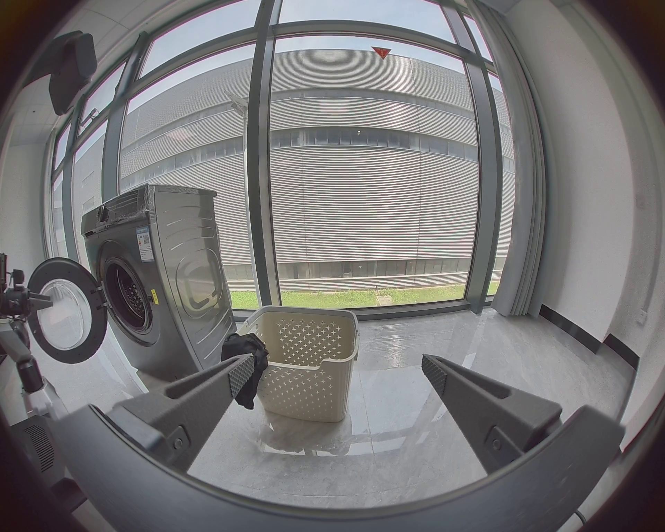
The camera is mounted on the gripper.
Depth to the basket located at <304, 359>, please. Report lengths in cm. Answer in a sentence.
The range from the camera to the basket located at <304, 359> is 72.9 centimeters.
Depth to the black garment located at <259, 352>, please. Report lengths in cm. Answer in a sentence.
The range from the camera to the black garment located at <259, 352> is 44.0 centimeters.
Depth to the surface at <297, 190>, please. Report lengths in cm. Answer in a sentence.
The range from the camera to the surface at <297, 190> is 96.0 centimeters.
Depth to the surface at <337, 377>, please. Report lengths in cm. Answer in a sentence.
The range from the camera to the surface at <337, 377> is 43.0 centimeters.
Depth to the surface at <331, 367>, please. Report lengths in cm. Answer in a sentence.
The range from the camera to the surface at <331, 367> is 41.8 centimeters.
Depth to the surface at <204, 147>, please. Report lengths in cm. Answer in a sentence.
The range from the camera to the surface at <204, 147> is 86.2 centimeters.
